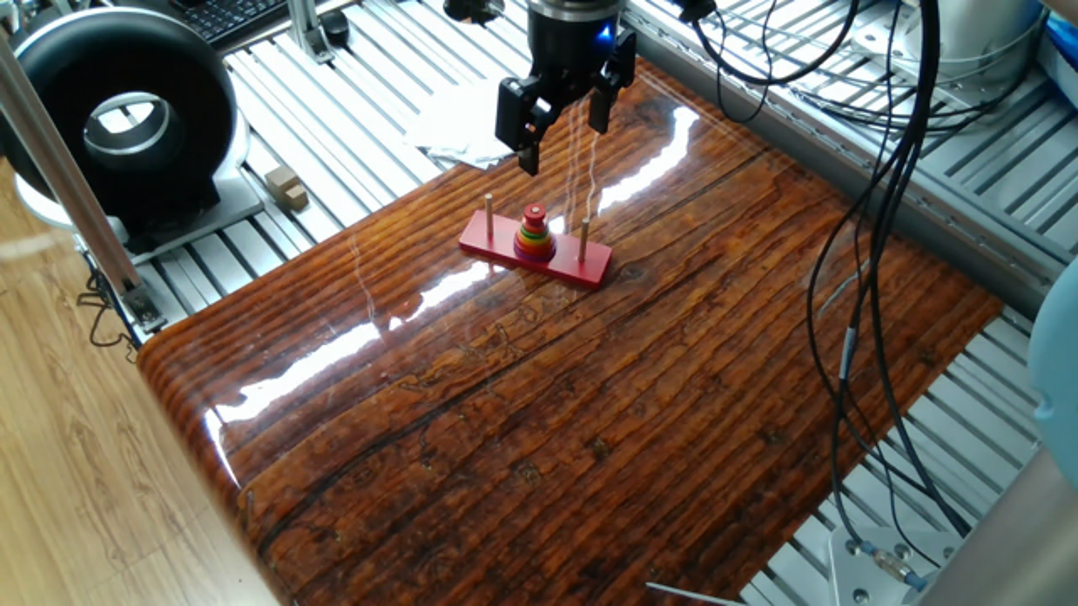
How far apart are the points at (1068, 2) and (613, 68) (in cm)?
42.5
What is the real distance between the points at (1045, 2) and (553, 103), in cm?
37.5
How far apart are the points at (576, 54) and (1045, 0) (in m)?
0.333
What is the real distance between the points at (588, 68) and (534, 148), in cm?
8.3
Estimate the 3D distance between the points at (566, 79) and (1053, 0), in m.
0.370
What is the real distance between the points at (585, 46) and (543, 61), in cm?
3.9
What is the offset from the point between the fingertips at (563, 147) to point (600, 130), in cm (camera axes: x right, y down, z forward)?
3.7, -1.9, 1.4
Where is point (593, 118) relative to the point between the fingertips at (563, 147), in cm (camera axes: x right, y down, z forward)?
3.0, -3.0, 1.3
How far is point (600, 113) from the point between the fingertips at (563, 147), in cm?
4.8
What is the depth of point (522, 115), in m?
0.651
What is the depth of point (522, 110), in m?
0.647
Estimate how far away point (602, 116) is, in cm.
74.6
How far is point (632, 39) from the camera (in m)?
0.689
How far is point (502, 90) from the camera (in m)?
0.646
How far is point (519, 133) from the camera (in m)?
0.664
